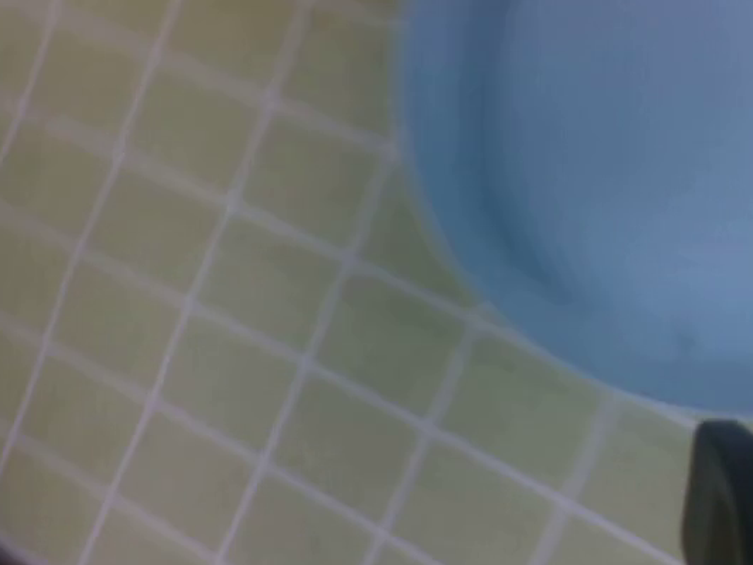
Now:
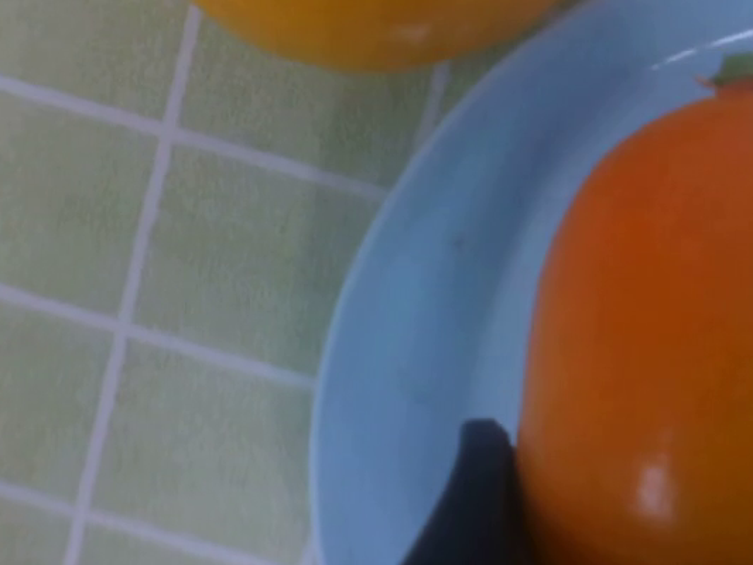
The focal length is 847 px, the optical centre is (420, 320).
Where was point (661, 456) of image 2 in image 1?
out of view
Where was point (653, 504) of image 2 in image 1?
out of view
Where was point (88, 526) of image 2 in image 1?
[291, 77]
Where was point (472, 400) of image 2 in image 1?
out of view
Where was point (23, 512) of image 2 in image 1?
[256, 64]
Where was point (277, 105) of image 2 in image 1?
out of view
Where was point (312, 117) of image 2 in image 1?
out of view
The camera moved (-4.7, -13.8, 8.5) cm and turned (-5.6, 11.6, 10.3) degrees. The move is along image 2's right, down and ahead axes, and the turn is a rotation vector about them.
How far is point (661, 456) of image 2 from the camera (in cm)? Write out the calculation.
In image 1: out of view, so can't triangulate
Depth by eye ≈ 8.2 cm
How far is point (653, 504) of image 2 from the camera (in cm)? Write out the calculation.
In image 1: out of view, so can't triangulate
Depth by eye ≈ 8.2 cm
